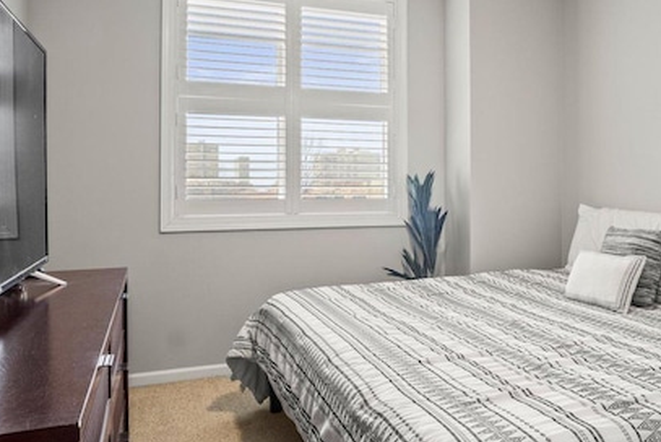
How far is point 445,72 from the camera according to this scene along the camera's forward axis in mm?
3859

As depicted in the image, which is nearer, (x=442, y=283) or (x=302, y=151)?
(x=442, y=283)

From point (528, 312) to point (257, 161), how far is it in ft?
6.48

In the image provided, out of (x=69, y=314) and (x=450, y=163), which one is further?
(x=450, y=163)

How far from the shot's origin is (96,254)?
3.31m

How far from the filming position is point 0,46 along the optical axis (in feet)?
4.99

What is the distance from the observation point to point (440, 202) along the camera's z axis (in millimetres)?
3927

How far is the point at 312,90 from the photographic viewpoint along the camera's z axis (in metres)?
3.66

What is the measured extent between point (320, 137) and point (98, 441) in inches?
105

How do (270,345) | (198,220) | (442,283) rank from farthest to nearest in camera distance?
(198,220) > (442,283) > (270,345)

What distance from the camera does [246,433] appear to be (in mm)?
2693

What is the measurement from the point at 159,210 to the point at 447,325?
6.47ft

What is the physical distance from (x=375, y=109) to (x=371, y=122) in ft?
0.32

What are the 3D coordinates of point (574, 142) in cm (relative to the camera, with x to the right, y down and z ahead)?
(169, -55, 372)

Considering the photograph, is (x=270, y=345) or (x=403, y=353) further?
(x=270, y=345)

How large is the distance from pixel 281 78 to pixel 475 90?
49.9 inches

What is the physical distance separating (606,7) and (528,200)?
1.35 m

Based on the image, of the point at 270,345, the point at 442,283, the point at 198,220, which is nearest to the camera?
the point at 270,345

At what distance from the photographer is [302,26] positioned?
363cm

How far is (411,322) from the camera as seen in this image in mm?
2178

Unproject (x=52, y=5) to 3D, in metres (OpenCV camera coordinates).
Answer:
(-1.51, -1.19, 3.16)

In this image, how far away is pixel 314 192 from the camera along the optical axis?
12.2ft

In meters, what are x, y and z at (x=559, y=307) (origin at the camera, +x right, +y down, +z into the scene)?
(1.00, 0.38, 2.38)
